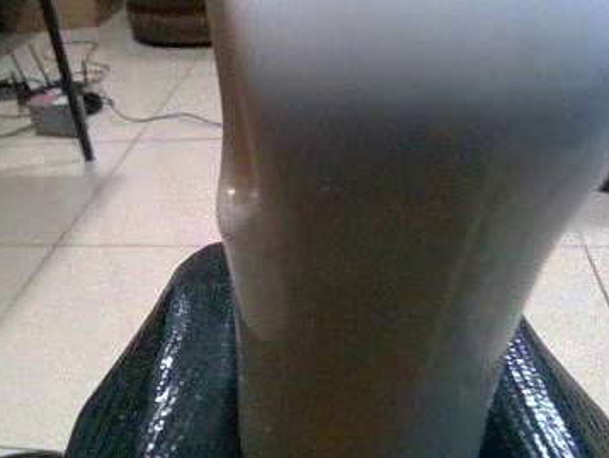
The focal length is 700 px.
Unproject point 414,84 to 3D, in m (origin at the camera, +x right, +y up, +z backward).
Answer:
(0.008, 0.011, -0.054)

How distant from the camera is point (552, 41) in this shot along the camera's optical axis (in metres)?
0.057

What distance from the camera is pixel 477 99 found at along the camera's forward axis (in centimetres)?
5.6

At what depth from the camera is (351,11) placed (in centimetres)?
5.3

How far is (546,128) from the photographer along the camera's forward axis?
0.192ft

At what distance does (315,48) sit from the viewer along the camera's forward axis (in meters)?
0.055

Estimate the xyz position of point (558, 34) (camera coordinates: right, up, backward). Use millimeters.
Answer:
(21, 16, -57)

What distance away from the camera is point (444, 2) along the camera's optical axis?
54 mm

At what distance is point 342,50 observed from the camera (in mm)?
54

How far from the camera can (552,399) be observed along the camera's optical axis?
66mm

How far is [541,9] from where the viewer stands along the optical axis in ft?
0.186
